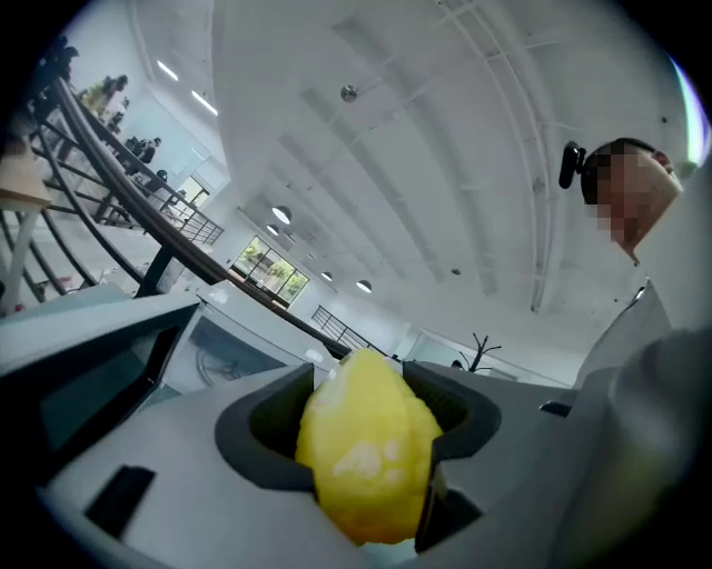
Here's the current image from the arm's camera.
more distant: pixel x=282, y=180 or pixel x=412, y=188 - Pixel x=282, y=180.
camera distance pixel x=472, y=288 minus pixel x=334, y=140 - 1.38 m.
direct distance pixel x=472, y=288–pixel x=213, y=312 - 4.92 m.
pixel x=287, y=230 range from camera - 5.70 m.
distance from camera to pixel x=367, y=263 - 5.69 m.
pixel x=213, y=312 depth - 0.27 m.
